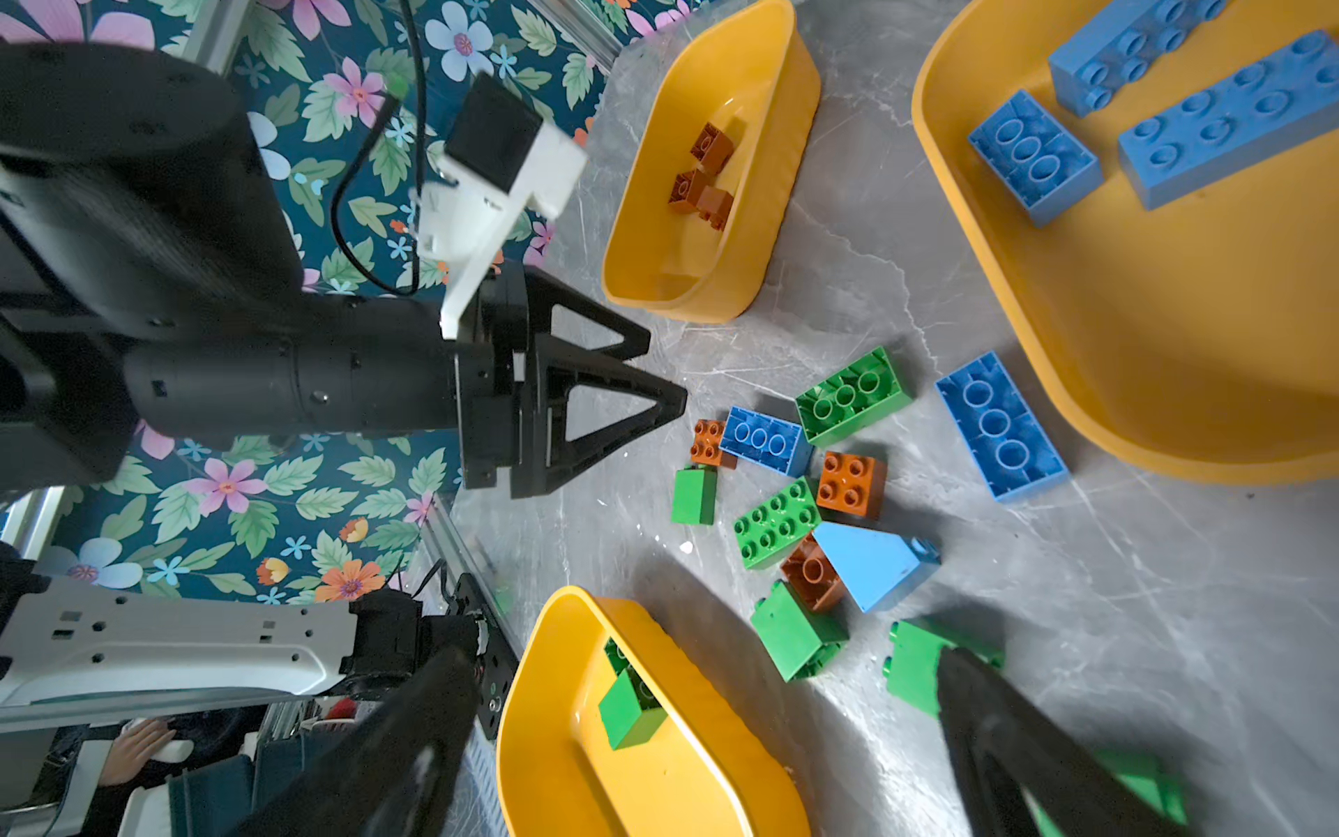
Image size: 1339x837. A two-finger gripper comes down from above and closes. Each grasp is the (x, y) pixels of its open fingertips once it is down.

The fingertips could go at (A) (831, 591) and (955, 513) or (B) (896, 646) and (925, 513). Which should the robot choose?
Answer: A

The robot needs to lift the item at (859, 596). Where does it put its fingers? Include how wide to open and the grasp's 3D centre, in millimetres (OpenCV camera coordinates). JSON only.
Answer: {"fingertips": [[873, 619], [895, 521]], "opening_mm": 51, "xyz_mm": [102, 86, 258]}

